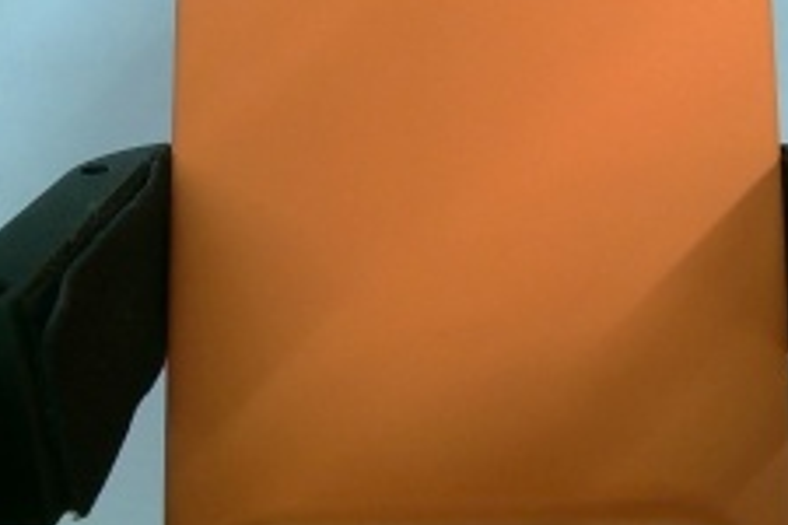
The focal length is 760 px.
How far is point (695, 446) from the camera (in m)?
0.084
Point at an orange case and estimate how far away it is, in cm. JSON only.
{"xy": [481, 358], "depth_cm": 8.2}
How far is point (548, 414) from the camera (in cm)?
8.2
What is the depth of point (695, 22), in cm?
8.6
